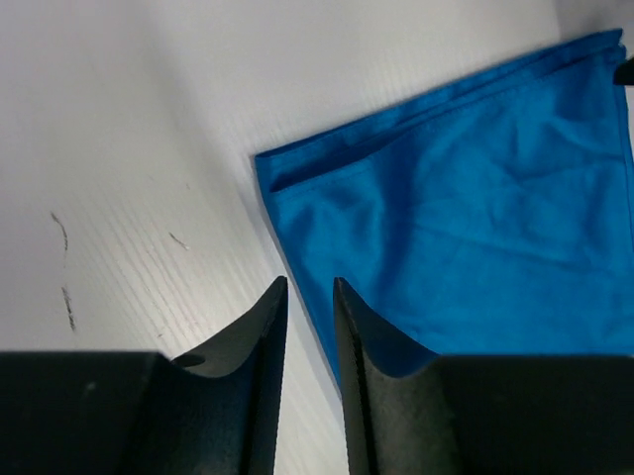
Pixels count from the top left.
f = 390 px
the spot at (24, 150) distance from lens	17cm.
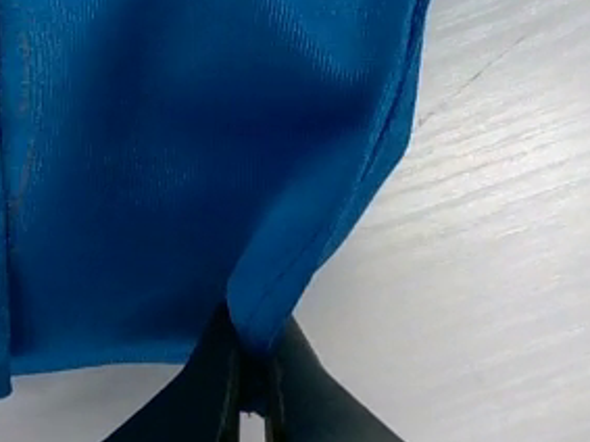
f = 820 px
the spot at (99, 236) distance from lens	14cm.
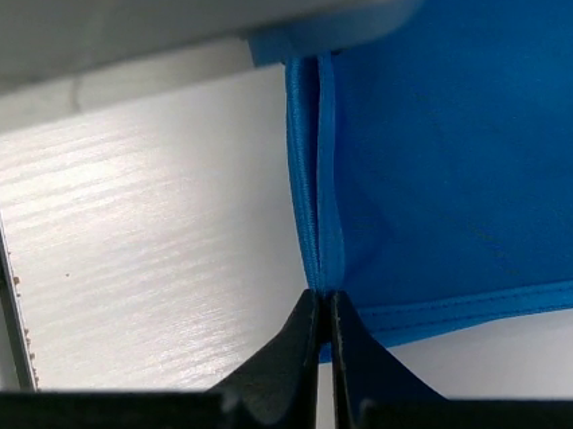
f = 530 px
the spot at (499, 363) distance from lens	16cm.
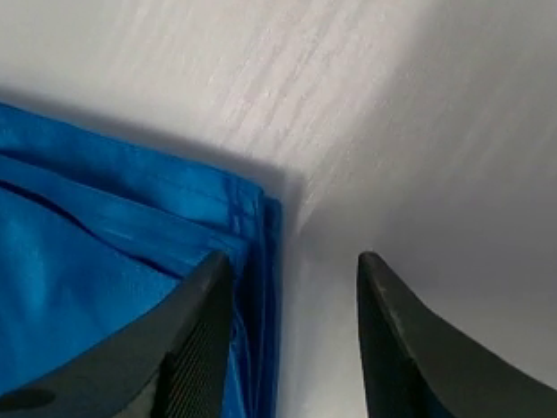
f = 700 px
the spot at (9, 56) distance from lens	19cm.
